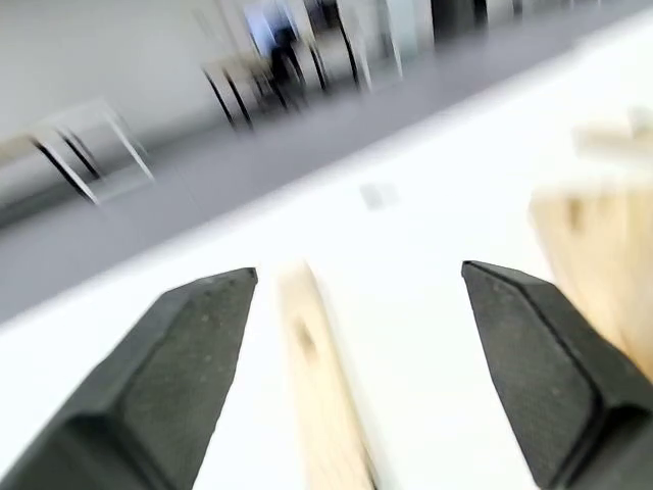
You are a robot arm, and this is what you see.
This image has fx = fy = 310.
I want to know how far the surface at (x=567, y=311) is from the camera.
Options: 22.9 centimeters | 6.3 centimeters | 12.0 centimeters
6.3 centimeters
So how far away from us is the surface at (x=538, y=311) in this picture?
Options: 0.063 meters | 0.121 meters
0.063 meters
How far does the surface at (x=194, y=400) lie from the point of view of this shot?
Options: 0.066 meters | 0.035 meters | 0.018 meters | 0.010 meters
0.066 meters
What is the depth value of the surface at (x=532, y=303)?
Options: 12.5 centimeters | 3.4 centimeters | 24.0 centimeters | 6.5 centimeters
6.5 centimeters
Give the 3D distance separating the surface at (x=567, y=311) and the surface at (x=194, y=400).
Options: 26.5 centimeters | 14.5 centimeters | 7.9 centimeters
7.9 centimeters
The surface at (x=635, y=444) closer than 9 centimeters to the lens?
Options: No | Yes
Yes
